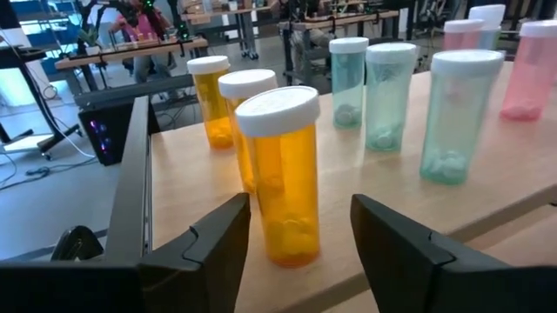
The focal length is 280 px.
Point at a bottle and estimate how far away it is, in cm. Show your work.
Location: (465, 69)
Edge pixels: (430, 179), (470, 50)
Apparent size = √((470 - 430)² + (179 - 50)²) = 135 px
True size ≈ 6.2 cm
Distance = focal length × true size / apparent size = 280 × 6.2 / 135 = 12.9 cm
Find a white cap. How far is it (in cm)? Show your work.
Location: (275, 113)
Edge pixels: (238, 120), (318, 102)
Apparent size = √((318 - 238)² + (120 - 102)²) = 82 px
True size ≈ 2.5 cm
Distance = focal length × true size / apparent size = 280 × 2.5 / 82 = 8.5 cm
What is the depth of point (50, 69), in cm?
323.7
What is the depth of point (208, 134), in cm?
20.5
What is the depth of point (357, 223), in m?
0.100
